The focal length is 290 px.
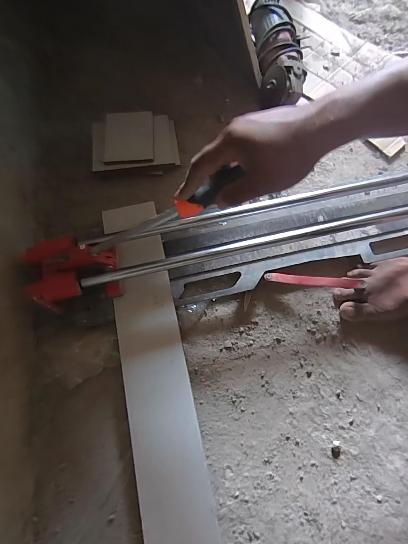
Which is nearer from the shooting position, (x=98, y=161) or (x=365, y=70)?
(x=98, y=161)

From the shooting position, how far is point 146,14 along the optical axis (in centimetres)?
67.8

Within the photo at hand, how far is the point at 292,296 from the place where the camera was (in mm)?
459

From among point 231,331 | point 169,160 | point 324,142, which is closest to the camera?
point 324,142

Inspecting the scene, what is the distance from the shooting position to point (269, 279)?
1.479 feet

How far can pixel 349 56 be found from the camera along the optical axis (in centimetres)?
62.5

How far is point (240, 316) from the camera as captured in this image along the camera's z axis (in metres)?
0.448

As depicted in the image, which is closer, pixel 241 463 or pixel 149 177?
pixel 241 463

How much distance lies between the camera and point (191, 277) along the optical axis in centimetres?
44.4

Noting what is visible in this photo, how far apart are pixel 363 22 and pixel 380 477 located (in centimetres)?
91.5

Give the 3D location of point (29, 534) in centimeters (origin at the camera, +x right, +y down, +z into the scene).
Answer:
(-21.5, 32.4, 35.7)

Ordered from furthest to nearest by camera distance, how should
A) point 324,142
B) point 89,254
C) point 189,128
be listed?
1. point 189,128
2. point 89,254
3. point 324,142

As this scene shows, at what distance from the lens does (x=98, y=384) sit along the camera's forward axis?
0.411 m

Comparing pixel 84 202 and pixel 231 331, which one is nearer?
pixel 231 331

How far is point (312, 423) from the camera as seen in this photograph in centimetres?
40.2

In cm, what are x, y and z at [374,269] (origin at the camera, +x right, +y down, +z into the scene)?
(26.5, -0.3, 45.2)

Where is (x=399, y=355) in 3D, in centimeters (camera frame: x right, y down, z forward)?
(28.9, 12.4, 42.9)

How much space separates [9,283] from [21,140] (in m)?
0.243

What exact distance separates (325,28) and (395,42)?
0.160 m

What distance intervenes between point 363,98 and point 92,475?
508mm

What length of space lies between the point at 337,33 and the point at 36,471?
98.9 centimetres

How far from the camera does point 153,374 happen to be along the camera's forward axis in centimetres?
39.4
